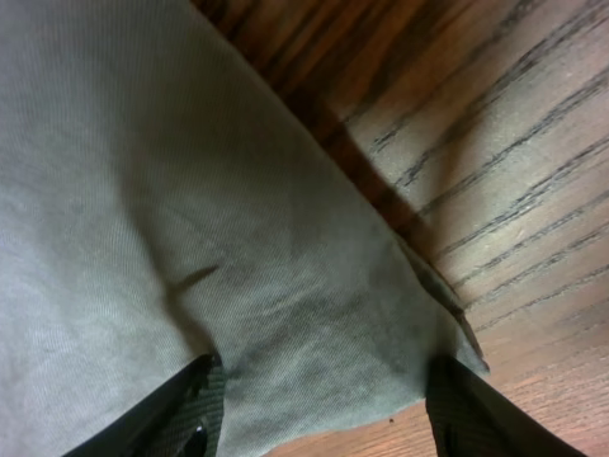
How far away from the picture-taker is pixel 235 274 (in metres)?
0.092

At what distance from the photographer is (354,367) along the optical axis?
103 mm

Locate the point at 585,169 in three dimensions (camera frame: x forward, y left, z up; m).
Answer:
(0.072, -0.051, 0.011)

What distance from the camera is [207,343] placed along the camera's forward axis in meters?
0.106

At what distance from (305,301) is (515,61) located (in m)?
0.062

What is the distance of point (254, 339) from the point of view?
0.102m

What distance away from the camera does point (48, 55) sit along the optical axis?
68 millimetres

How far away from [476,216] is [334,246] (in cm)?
2.9

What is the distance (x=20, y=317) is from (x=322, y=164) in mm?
97

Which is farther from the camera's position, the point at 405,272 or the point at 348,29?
the point at 405,272

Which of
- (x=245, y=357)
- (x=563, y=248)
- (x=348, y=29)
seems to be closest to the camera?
(x=348, y=29)

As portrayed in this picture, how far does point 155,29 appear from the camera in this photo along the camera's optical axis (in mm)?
63

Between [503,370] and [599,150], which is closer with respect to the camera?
[599,150]

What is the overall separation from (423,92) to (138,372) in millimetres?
109

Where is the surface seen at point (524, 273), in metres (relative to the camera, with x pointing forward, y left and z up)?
(0.090, -0.050, -0.010)

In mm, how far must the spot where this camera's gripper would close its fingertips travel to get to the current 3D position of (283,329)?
15

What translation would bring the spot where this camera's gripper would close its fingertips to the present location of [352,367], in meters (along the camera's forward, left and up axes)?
(0.008, -0.007, 0.000)

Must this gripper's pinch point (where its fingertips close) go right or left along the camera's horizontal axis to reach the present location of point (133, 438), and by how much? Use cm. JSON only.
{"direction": "left", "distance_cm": 2.9}

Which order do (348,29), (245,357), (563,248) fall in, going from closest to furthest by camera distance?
1. (348,29)
2. (563,248)
3. (245,357)

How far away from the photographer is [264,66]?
2.59 inches

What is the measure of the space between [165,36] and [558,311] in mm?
103

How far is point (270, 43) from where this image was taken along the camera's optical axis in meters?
0.063

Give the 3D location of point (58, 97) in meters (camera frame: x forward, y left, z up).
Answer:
(0.072, 0.042, 0.023)

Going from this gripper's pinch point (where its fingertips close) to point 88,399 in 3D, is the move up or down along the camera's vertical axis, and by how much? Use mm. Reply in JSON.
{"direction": "down", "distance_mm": 21}

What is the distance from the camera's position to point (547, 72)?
0.201 ft

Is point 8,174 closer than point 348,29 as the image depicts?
No

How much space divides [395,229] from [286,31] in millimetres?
44
